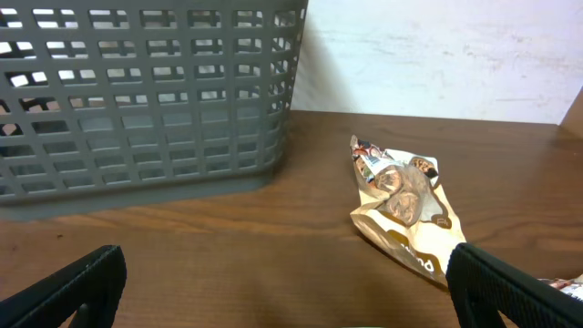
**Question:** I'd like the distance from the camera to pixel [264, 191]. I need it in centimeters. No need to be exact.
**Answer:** Close to 39 cm.

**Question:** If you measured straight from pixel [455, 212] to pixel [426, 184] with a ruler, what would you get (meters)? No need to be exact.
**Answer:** I get 0.05 m.

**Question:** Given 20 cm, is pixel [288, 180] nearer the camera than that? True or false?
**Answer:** false

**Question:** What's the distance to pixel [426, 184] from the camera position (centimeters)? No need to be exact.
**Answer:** Depth: 38 cm.

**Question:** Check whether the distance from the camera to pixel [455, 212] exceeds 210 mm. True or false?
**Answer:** true

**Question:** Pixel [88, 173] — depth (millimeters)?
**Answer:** Close to 302 mm.

